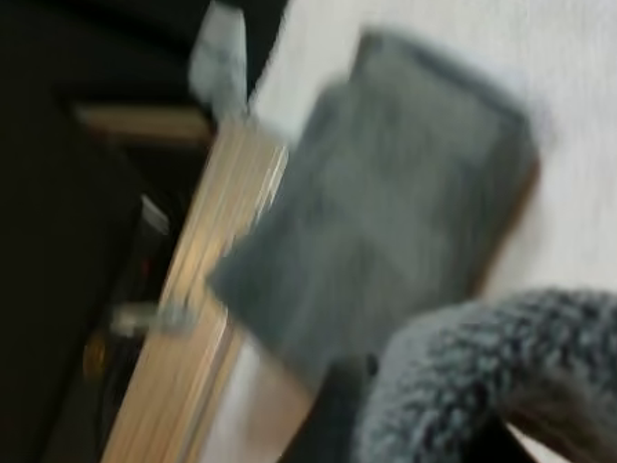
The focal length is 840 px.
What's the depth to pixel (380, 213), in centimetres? 35.7 centimetres
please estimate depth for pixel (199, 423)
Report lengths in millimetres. 488 millimetres
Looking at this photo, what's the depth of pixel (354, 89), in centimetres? 40.2 centimetres
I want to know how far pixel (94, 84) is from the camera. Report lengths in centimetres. 95.4 centimetres
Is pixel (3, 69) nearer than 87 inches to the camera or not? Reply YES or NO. YES
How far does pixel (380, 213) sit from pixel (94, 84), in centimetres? 67.3 centimetres
